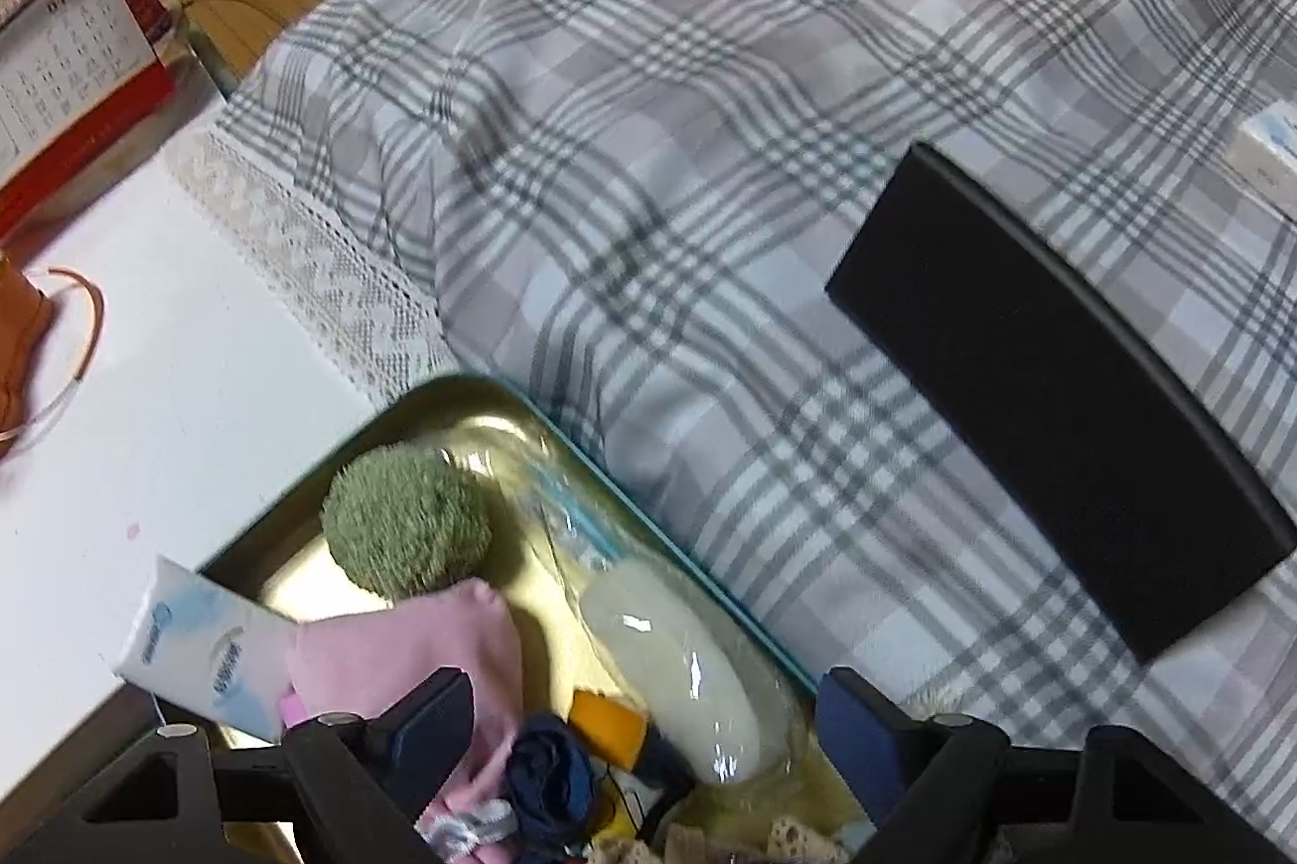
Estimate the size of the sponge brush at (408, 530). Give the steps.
Real size ≈ 5.4 cm
Edges: (388, 447), (423, 592)
Size in the image = sqrt((423 - 388)^2 + (592 - 447)^2) = 149 px
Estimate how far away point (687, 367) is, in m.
0.253
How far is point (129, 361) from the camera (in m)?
0.381
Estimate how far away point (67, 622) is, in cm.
31.4
